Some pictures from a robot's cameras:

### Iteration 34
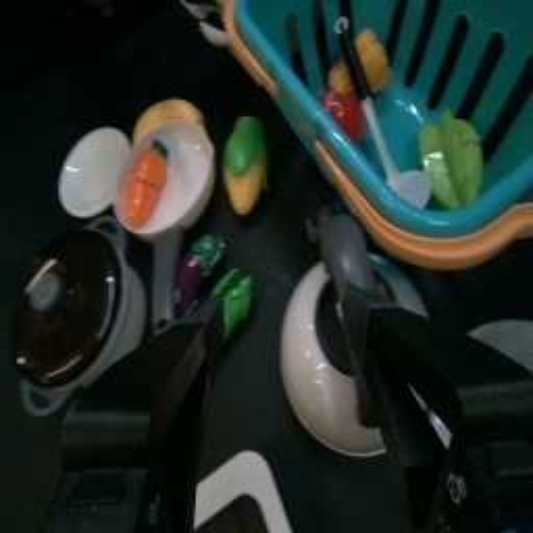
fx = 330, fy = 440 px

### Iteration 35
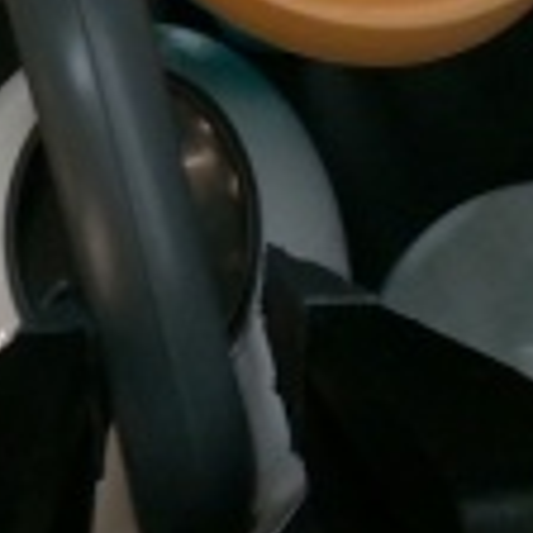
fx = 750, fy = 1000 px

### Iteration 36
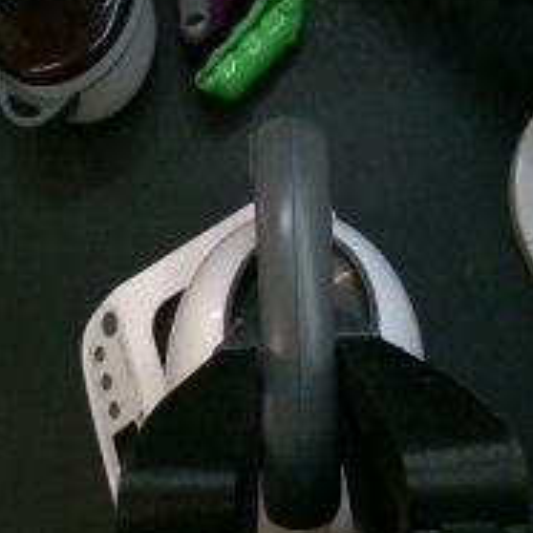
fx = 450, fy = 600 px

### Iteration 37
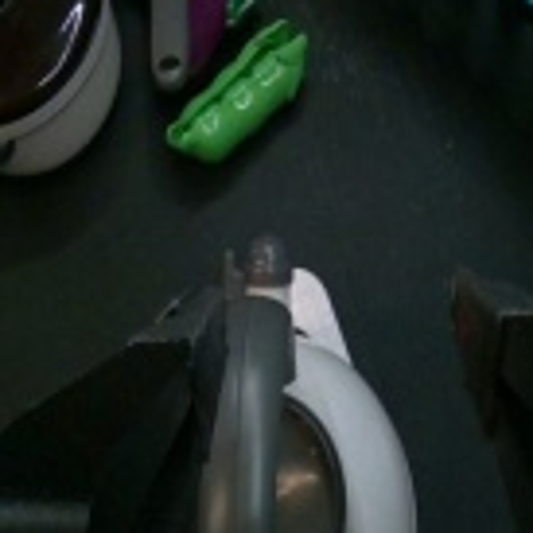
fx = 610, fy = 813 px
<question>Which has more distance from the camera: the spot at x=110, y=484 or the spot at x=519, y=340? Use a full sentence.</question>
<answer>Between the spot at x=519, y=340 and the spot at x=110, y=484, the one lying at greater depth is the spot at x=519, y=340.</answer>
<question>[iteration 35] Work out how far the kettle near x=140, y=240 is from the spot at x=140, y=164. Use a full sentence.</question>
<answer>In the real scene, the kettle near x=140, y=240 and the spot at x=140, y=164 are separated by 0.9 cm, point to point.</answer>
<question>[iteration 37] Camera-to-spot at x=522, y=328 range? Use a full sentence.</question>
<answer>Measured from the camera, the spot at x=522, y=328 is 10.7 cm away.</answer>
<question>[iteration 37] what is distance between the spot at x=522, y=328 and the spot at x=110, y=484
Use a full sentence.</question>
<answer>Going straight from the spot at x=522, y=328 to the spot at x=110, y=484 covers 7.2 cm.</answer>
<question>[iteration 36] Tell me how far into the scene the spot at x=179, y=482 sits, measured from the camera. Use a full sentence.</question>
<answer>The z-distance from the camera to the spot at x=179, y=482 is 7.1 cm.</answer>
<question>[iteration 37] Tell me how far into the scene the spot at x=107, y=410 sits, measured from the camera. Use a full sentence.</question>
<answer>Along the camera's viewing axis, the spot at x=107, y=410 is 9.4 cm out.</answer>
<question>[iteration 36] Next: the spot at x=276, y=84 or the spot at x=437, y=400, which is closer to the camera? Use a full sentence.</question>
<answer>Of the spot at x=437, y=400 and the spot at x=276, y=84, the one nearer the lens is the spot at x=437, y=400.</answer>
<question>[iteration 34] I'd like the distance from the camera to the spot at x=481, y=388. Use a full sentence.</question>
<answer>The depth of the spot at x=481, y=388 is 7.3 cm.</answer>
